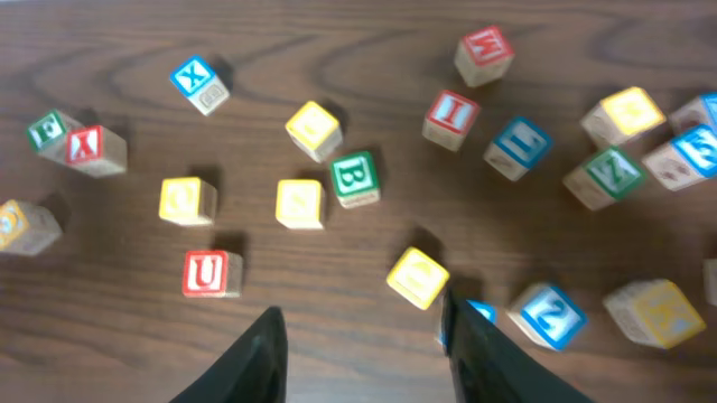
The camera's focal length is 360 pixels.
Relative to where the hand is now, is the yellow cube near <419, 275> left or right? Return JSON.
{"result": "right"}

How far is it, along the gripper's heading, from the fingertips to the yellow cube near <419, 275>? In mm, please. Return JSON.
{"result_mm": 124}

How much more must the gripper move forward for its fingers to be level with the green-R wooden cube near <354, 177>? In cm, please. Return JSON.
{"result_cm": 17.2}

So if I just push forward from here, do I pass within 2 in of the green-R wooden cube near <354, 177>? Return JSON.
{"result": true}

